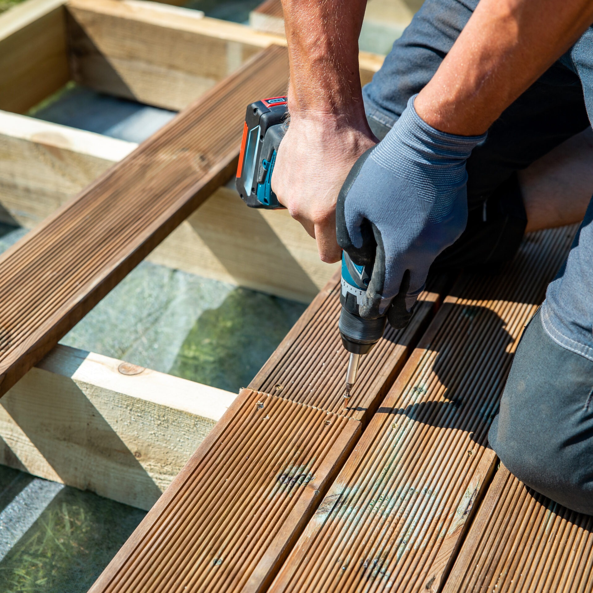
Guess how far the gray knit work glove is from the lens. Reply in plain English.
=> Around 80.3 cm.
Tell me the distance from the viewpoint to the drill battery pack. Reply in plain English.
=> It's roughly 94.7 cm from the lens.
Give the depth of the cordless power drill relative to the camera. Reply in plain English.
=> About 95.8 cm.
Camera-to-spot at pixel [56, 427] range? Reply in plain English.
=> 94.5 cm from the camera.
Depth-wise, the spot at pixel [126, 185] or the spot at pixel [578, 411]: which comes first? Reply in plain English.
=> It looks like the spot at pixel [578, 411] is nearer.
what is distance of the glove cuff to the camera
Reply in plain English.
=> 78.0 cm.
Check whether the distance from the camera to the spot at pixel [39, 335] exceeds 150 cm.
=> no
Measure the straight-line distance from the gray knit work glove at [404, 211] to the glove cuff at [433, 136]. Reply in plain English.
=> That's roughly 6.5 cm.
